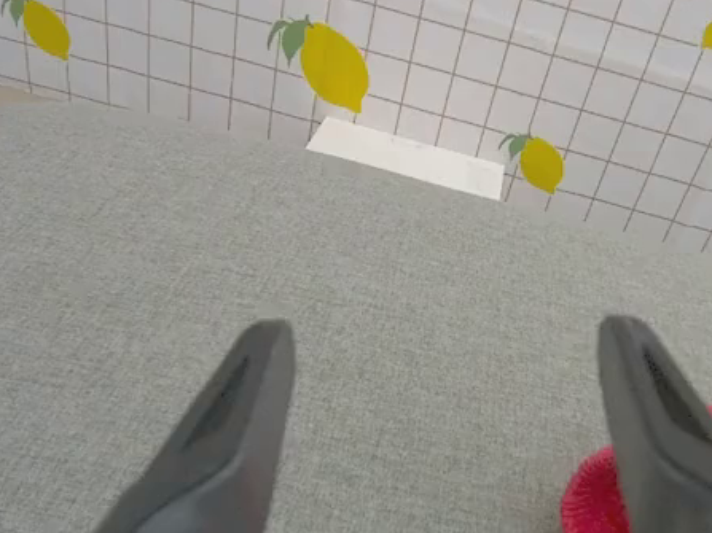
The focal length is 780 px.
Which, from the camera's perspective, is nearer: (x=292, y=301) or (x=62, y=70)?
(x=292, y=301)

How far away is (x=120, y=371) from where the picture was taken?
0.248 metres

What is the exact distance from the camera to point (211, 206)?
1.100ft

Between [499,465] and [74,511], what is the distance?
0.393 ft

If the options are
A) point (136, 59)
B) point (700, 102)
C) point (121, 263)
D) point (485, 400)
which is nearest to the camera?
point (485, 400)

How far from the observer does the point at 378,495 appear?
0.729 feet

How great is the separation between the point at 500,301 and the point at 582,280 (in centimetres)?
4.6

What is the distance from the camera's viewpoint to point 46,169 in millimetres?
347

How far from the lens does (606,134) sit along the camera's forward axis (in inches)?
31.33

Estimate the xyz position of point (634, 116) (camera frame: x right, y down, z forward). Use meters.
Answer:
(0.279, -0.152, 0.778)

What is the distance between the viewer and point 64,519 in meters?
0.203

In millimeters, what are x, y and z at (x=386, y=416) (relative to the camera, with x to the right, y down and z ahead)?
(9, 47, 247)

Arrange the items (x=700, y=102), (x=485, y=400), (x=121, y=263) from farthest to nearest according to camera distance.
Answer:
(x=700, y=102) → (x=121, y=263) → (x=485, y=400)

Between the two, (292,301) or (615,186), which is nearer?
(292,301)

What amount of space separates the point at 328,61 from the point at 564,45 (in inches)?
9.35

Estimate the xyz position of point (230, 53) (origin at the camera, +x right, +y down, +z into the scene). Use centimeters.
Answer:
(-13.0, -22.2, 83.7)

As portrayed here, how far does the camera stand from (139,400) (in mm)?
239

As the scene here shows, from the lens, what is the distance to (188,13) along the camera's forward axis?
2.700 feet

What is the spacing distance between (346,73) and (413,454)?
64.2 cm

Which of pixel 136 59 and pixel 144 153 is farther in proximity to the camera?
pixel 136 59

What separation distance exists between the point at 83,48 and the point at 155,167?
1.916 feet

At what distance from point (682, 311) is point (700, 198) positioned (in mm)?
538

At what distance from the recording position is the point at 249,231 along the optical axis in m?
0.324
